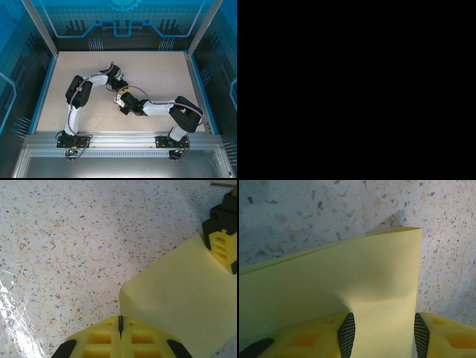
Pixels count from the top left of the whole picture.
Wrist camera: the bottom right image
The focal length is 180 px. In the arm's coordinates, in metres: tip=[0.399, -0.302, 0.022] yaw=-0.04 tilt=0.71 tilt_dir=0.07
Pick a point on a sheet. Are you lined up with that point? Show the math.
Sheet: at (348, 276)
Going straight down, the gripper lands at: (372, 310)
Error right in the image ≈ -0.013 m
Error up in the image ≈ 0.025 m
Image right, in the arm's axes = (cos(yaw), sin(yaw)) = (cos(-0.04), sin(-0.04)) = (0.999, -0.040)
Image up, in the arm's axes = (-sin(yaw), cos(yaw)) = (0.040, 0.999)
Move = error right · image right + error up · image up = -0.013 · (0.999, -0.040) + 0.025 · (0.040, 0.999) = (-0.012, 0.025) m
New position = tip + move = (0.399, -0.302) + (-0.012, 0.025) = (0.387, -0.277) m
Length of the move = √((-0.012)² + 0.025²) = 0.028 m
Lined up (within 0.02 m)? 0.028 ≥ 0.02, so no
